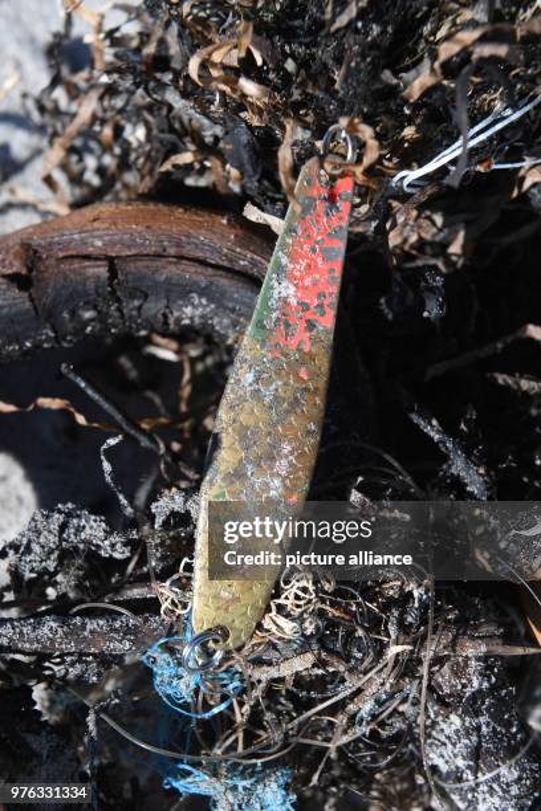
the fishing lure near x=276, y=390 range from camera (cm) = 23.4
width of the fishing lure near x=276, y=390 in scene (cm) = 1.7
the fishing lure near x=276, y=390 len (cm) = 9.4
